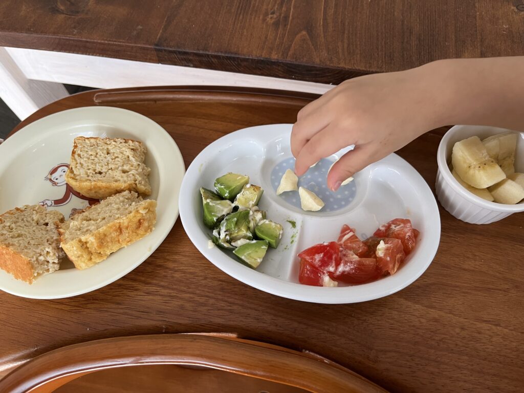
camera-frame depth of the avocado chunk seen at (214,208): 17.6 inches.
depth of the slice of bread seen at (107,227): 17.3 inches.
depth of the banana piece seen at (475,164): 16.7 inches.
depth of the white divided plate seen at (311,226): 18.4 inches.
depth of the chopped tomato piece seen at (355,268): 16.6 inches.
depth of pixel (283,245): 18.0 inches.
